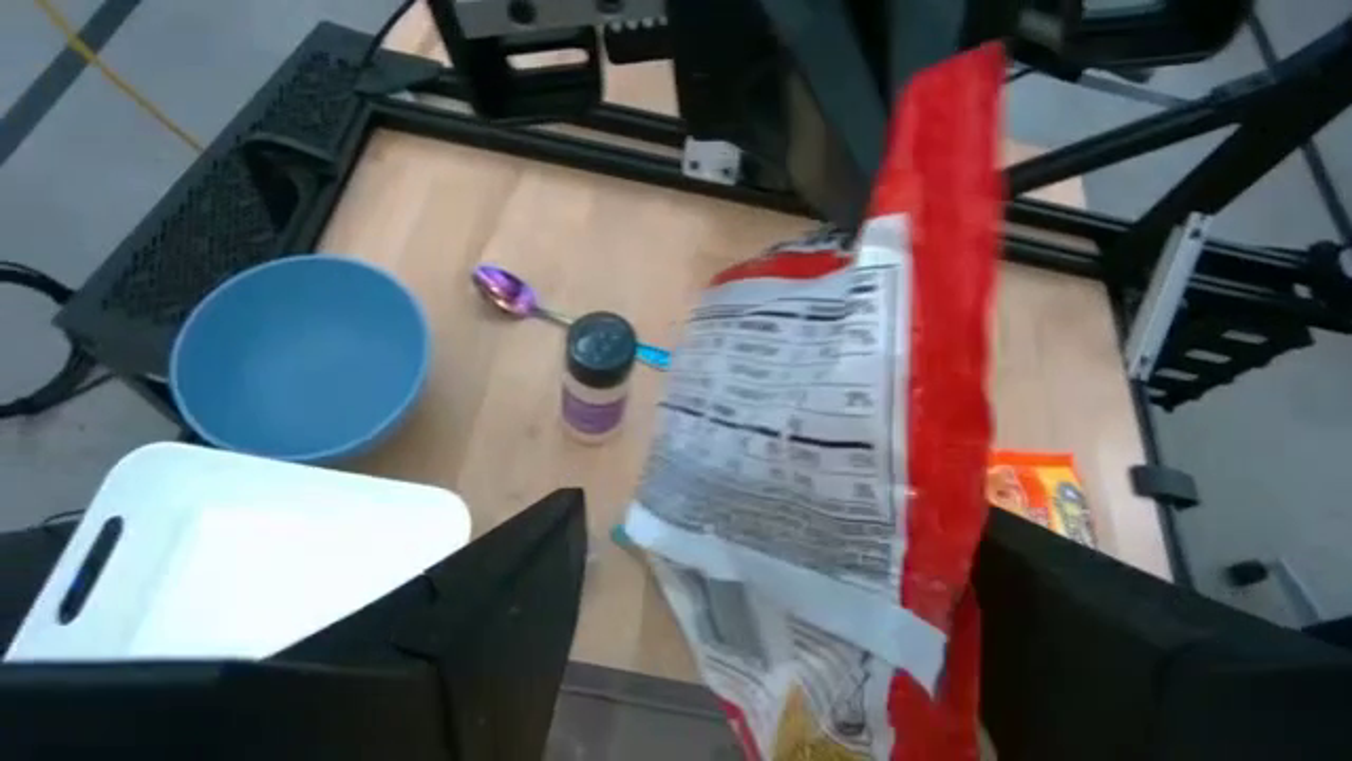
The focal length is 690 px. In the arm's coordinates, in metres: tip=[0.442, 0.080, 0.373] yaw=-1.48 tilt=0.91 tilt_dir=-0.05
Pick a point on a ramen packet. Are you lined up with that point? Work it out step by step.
Ramen packet: pixel (848, 442)
Going straight down, the gripper lands at: (744, 507)
Offset right in the picture ~ 0.009 m
Offset up in the picture ~ 0.000 m
Picture right, in the arm's axes = (cos(yaw), sin(yaw)) = (cos(-1.48), sin(-1.48)) = (0.091, -0.996)
Picture up, in the arm's axes = (-sin(yaw), cos(yaw)) = (0.996, 0.091)
Move = offset right * picture right + offset up * picture up = 0.009 * (0.091, -0.996) + 0.000 * (0.996, 0.091) = (0.001, -0.009) m
New position = tip + move = (0.442, 0.080) + (0.001, -0.009) = (0.443, 0.071) m
Length of the move = sqrt(0.001**2 + (-0.009)**2) = 0.009 m
Lined up (within 0.02 m)? 0.009 < 0.02, so yes
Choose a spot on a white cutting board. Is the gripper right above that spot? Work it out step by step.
White cutting board: pixel (233, 552)
Going straight down, the gripper lands at: (744, 507)
Offset right in the picture ~ -0.233 m
Offset up in the picture ~ 0.091 m (as if seen from straight overhead; perspective puts the point's pixel below the landing spot)
Picture right, in the arm's axes = (cos(yaw), sin(yaw)) = (cos(-1.48), sin(-1.48)) = (0.091, -0.996)
Picture up, in the arm's axes = (-sin(yaw), cos(yaw)) = (0.996, 0.091)
Move = offset right * picture right + offset up * picture up = -0.233 * (0.091, -0.996) + 0.091 * (0.996, 0.091) = (0.069, 0.240) m
New position = tip + move = (0.442, 0.080) + (0.069, 0.240) = (0.511, 0.320) m
Length of the move = sqrt(0.069**2 + 0.240**2) = 0.250 m
Lined up (within 0.02 m)? 0.250 >= 0.02, so no
